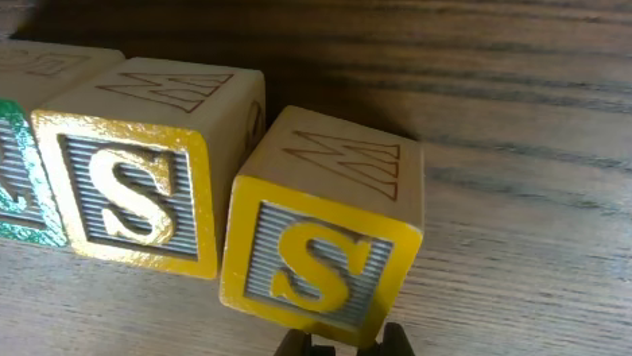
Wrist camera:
3D dist the point at (183, 35) to the point at (565, 186) (centimetres): 8.5
the point at (342, 259) depth (centimetres): 7.3
closer to camera (the point at (565, 186) vs the point at (20, 283)): point at (565, 186)
camera range gap the point at (565, 248) over the point at (120, 155) (centimetres): 2.7
the point at (20, 283) to the point at (342, 259) dist (centimetres): 12.7
estimated 3D distance, the point at (565, 248) to the point at (120, 155) (centimetres): 9.4
